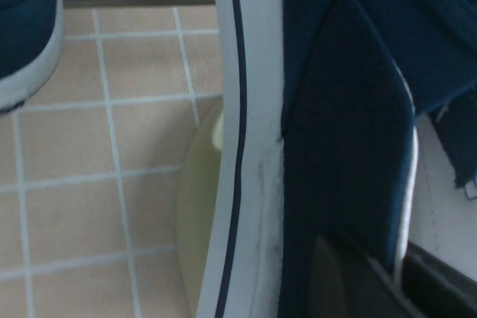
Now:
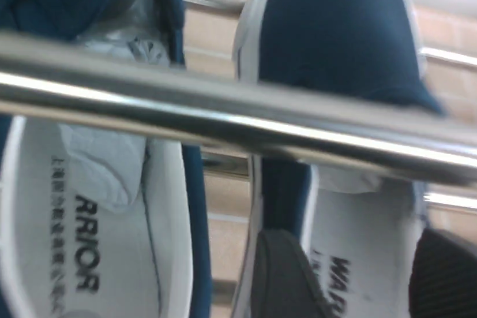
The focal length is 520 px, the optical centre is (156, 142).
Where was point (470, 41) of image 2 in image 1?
out of view
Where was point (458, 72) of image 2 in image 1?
out of view
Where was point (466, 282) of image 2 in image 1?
on the gripper
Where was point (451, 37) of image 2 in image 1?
out of view
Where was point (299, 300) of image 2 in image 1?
on the gripper
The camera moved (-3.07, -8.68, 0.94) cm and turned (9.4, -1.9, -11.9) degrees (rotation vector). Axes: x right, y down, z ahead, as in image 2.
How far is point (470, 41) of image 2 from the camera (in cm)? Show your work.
Match in image 1: out of view, so can't triangulate
Depth by eye ≈ 44.7 cm
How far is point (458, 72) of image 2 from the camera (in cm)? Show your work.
Match in image 1: out of view, so can't triangulate
Depth by eye ≈ 43.2 cm
